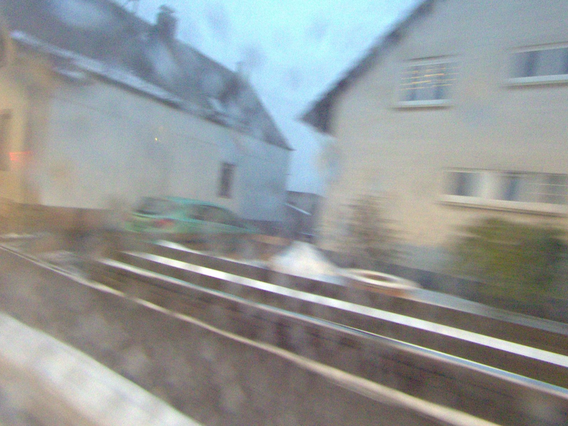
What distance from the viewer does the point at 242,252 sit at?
8.43m

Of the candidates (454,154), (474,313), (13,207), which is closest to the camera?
(474,313)

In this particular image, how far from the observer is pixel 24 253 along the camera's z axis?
747 cm

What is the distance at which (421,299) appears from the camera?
265 inches

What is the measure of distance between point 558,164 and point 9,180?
13890 mm

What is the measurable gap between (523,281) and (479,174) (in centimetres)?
332

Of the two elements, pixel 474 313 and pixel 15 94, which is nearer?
pixel 474 313

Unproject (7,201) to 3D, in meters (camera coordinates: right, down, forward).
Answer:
(-7.81, -0.32, 10.09)

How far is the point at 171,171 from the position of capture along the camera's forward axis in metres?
13.1

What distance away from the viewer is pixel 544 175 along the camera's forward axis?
7468 millimetres

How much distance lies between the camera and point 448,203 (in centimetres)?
840

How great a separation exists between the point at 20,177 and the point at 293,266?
7.56 meters

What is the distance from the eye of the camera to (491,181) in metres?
7.96

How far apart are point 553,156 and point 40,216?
1268 centimetres

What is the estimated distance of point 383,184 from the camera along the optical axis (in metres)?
9.37

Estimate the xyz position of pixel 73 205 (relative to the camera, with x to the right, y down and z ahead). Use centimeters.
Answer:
(-620, -22, 1047)

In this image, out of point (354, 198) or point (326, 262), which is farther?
point (354, 198)

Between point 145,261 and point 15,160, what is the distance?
7.76m

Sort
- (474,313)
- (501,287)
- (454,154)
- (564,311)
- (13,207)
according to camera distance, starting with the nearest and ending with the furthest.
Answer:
(501,287)
(474,313)
(564,311)
(454,154)
(13,207)

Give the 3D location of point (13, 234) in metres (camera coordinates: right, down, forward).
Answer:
(-7.07, 0.54, 9.32)

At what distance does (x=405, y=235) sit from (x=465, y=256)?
2878 mm

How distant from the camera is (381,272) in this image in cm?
876
